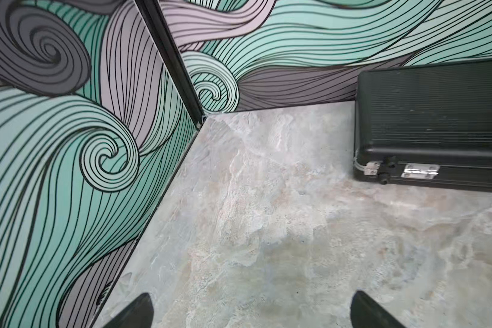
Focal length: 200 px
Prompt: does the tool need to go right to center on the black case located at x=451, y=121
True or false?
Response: true

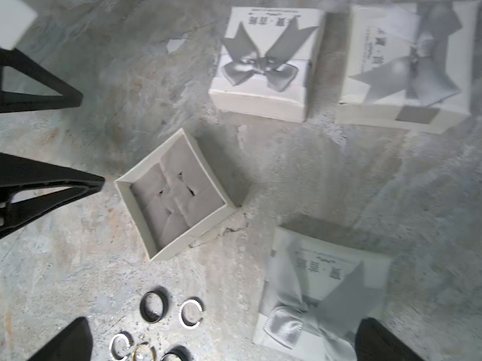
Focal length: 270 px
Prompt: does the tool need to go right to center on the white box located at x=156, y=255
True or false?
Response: false

